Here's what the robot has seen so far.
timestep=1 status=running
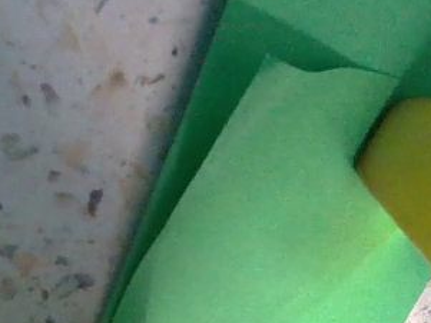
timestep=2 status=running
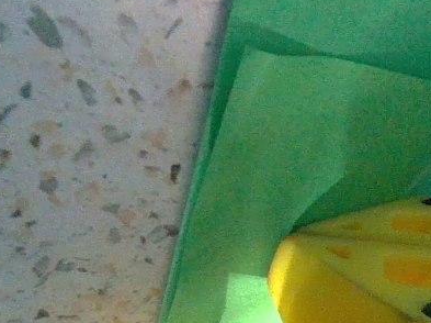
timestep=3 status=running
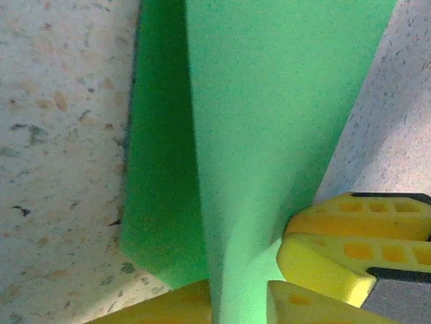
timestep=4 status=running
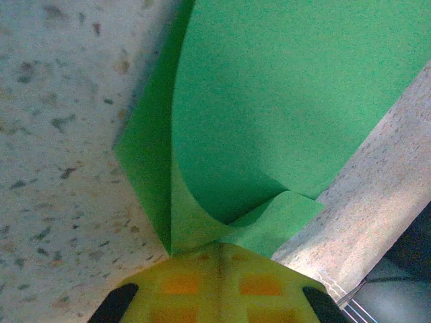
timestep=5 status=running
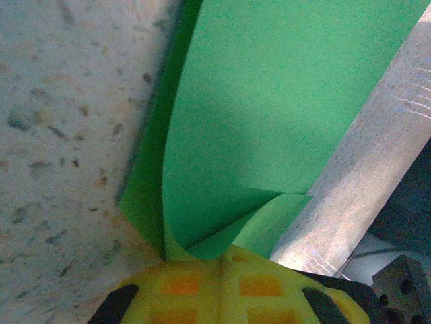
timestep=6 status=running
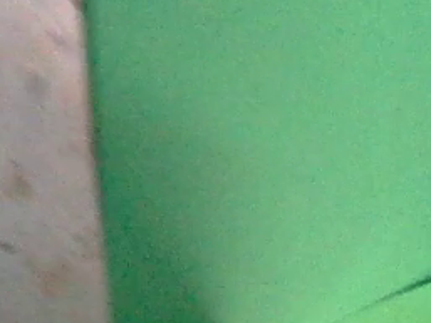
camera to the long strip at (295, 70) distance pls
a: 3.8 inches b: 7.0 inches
a: 3.8 inches
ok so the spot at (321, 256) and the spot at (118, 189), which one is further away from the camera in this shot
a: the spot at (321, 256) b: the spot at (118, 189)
a: the spot at (321, 256)
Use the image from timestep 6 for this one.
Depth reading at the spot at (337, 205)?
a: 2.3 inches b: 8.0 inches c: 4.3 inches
c: 4.3 inches
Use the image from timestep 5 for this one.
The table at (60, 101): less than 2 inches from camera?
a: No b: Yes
b: Yes
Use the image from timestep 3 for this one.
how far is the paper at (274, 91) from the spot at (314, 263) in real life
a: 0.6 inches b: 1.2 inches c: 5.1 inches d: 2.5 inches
d: 2.5 inches
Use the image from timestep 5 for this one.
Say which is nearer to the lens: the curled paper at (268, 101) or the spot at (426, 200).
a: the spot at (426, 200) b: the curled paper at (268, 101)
b: the curled paper at (268, 101)
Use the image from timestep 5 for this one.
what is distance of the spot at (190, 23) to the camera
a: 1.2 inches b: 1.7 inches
b: 1.7 inches
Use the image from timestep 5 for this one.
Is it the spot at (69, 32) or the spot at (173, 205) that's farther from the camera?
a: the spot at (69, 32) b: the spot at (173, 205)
b: the spot at (173, 205)
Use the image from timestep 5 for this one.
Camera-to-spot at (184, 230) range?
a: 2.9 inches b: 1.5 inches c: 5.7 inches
a: 2.9 inches
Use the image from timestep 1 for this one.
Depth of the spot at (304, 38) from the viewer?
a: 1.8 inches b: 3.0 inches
b: 3.0 inches
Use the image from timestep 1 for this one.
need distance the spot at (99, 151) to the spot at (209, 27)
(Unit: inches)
0.8 inches
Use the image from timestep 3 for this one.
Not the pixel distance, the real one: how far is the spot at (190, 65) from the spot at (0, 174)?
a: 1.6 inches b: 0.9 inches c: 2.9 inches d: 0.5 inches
a: 1.6 inches
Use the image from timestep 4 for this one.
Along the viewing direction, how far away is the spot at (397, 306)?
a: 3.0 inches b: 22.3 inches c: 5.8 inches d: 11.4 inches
b: 22.3 inches
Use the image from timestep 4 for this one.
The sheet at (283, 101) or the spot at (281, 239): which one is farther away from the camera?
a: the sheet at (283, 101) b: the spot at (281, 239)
b: the spot at (281, 239)
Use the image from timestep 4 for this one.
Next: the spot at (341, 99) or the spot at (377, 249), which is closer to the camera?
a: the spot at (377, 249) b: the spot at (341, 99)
b: the spot at (341, 99)
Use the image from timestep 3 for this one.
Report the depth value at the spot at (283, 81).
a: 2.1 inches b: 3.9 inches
b: 3.9 inches
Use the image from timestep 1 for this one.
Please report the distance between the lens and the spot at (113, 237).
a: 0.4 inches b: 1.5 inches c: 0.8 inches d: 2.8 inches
d: 2.8 inches
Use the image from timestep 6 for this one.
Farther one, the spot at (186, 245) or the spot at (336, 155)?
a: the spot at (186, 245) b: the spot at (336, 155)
b: the spot at (336, 155)
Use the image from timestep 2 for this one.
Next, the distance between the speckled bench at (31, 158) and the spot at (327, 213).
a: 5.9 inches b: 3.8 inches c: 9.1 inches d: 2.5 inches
d: 2.5 inches
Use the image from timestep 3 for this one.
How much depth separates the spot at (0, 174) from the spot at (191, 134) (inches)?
0.8 inches
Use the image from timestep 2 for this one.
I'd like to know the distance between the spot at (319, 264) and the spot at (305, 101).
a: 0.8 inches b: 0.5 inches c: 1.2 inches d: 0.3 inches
c: 1.2 inches
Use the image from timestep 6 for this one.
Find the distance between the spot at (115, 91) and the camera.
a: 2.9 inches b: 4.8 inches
a: 2.9 inches
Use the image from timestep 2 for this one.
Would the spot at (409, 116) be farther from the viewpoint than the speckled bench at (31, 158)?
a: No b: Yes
b: Yes
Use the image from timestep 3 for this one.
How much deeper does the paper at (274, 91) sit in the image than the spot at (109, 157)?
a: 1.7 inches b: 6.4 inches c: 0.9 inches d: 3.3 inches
c: 0.9 inches
